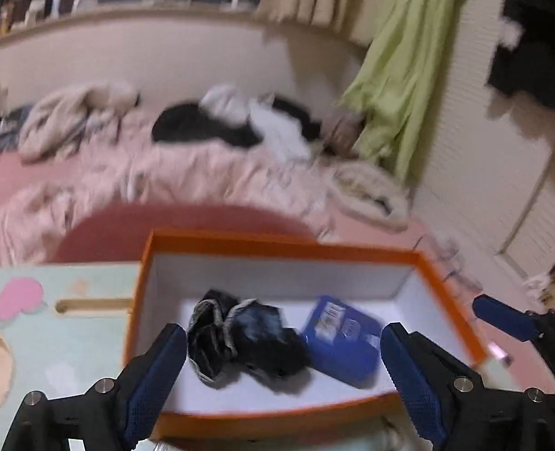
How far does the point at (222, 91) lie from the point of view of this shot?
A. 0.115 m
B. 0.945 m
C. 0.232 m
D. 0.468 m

B

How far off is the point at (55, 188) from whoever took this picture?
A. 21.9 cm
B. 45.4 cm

B

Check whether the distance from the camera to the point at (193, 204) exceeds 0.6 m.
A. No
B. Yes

A

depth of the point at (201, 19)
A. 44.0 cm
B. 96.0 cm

B

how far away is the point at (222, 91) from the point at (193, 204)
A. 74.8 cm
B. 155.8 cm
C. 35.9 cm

A

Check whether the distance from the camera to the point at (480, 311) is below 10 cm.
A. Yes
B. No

B

